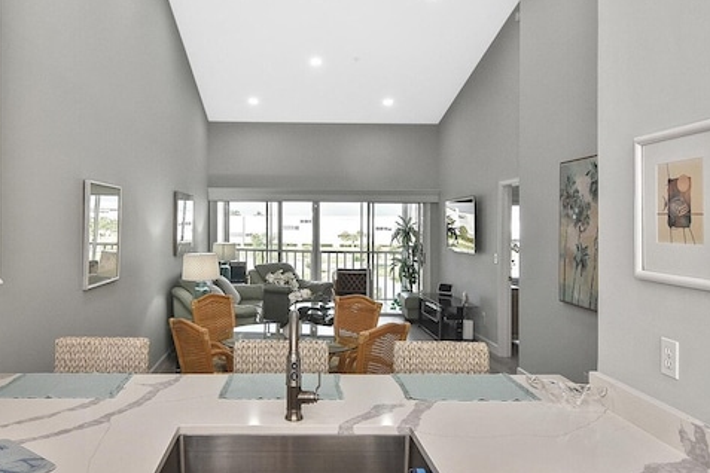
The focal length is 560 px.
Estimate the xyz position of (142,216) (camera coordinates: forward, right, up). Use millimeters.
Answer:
(5004, -1917, 184)

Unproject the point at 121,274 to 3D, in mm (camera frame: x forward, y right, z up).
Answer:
(4416, -1850, -297)

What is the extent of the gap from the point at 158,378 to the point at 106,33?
286cm

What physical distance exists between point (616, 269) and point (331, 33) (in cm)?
515

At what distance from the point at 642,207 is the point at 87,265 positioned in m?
3.21

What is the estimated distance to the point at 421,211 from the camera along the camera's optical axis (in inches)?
364

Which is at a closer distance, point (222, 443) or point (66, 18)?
point (222, 443)

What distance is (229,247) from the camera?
8.53m

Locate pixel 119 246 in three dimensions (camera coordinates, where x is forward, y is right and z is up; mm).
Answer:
(4309, -1821, -72)

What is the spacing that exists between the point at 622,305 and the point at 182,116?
19.5 ft

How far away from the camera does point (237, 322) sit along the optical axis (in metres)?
6.62

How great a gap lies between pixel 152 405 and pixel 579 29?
3.65 m

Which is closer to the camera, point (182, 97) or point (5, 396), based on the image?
point (5, 396)

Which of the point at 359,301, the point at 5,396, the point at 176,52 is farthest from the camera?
the point at 176,52

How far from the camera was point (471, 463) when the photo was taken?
1.48 meters

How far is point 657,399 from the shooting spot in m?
1.69

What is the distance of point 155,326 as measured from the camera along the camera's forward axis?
17.8 ft

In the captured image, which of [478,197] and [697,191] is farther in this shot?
[478,197]

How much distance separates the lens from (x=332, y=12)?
231 inches

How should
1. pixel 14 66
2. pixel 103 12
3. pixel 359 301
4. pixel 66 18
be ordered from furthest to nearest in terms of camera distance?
pixel 359 301
pixel 103 12
pixel 66 18
pixel 14 66

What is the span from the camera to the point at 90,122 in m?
3.66

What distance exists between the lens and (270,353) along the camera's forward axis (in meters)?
2.49

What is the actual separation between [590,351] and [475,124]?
4.00 metres
